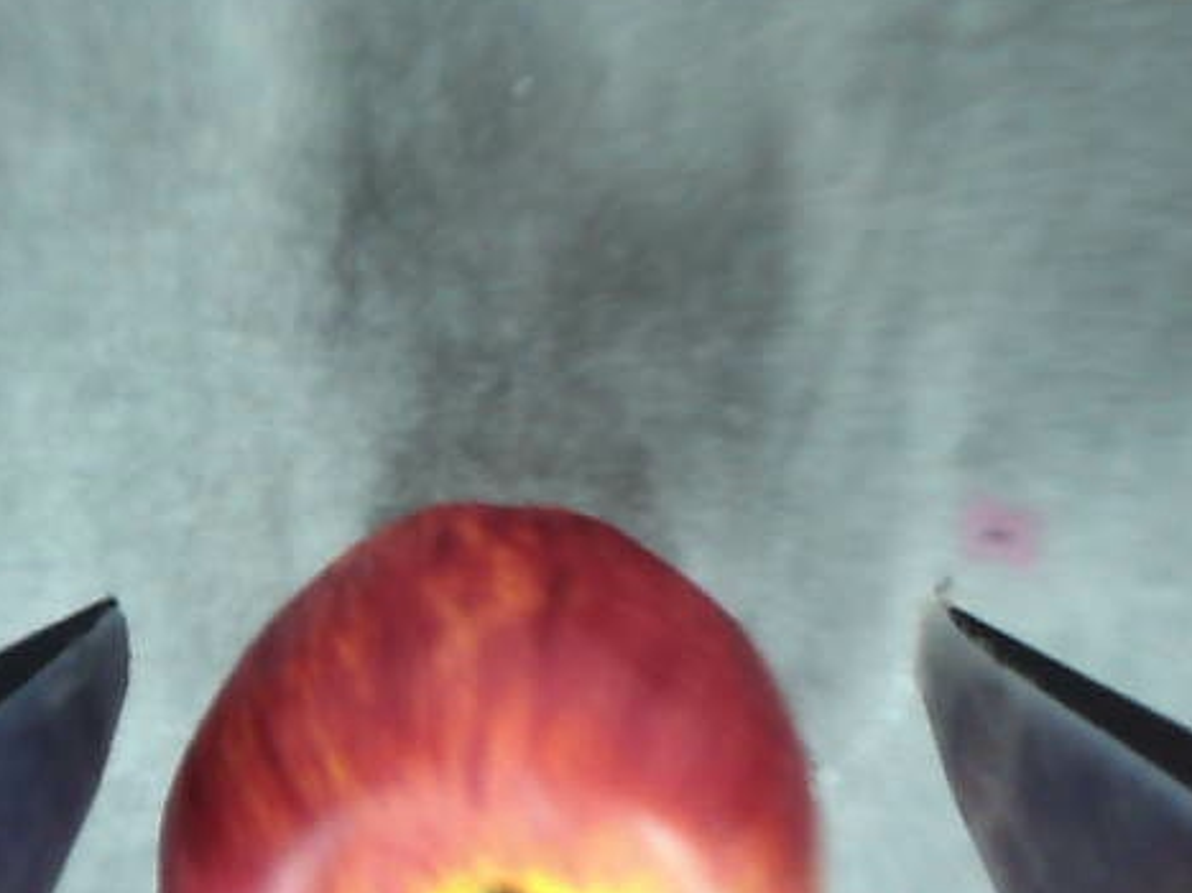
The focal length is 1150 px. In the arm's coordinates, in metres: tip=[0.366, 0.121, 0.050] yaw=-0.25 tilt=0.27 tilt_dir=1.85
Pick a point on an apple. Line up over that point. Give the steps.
Apple: pixel (488, 782)
Where the gripper would land: (537, 631)
Error right in the picture ≈ 0.000 m
Error up in the picture ≈ -0.003 m
Picture right, in the arm's axes = (cos(yaw), sin(yaw)) = (cos(-0.25), sin(-0.25)) = (0.969, -0.247)
Picture up, in the arm's axes = (-sin(yaw), cos(yaw)) = (0.247, 0.969)
Move = error right × picture right + error up × picture up = 0.000 × (0.969, -0.247) + (-0.003) × (0.247, 0.969) = (-0.001, -0.003) m
Target = tip + move = (0.366, 0.121) + (-0.001, -0.003) = (0.365, 0.118) m
Length of the move = √((-0.001)² + (-0.003)²) = 0.003 m
Lined up before moving (within 0.02 m)? 0.003 < 0.02, so yes
